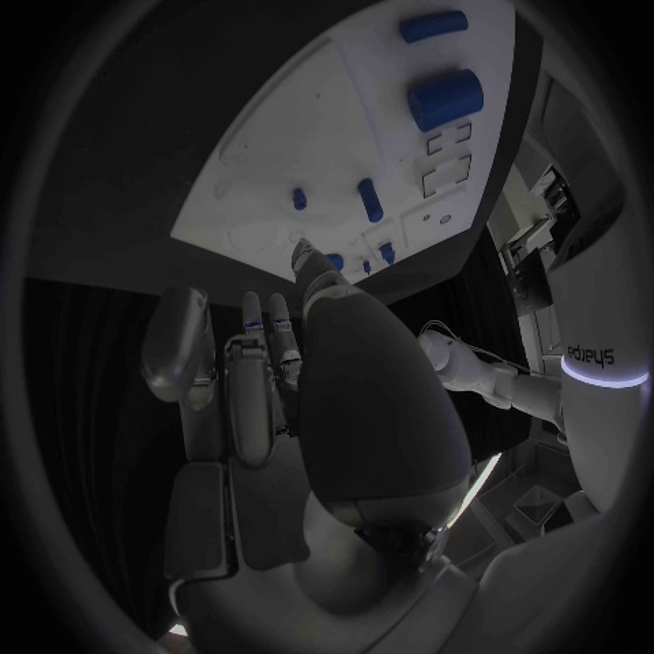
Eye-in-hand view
Measured from the camera, point (394,143) is 13.8 centimeters away.
Point (319,214) sits 20.3 centimeters from the camera.
The camera depth at point (324,209) is 19.6 centimeters.
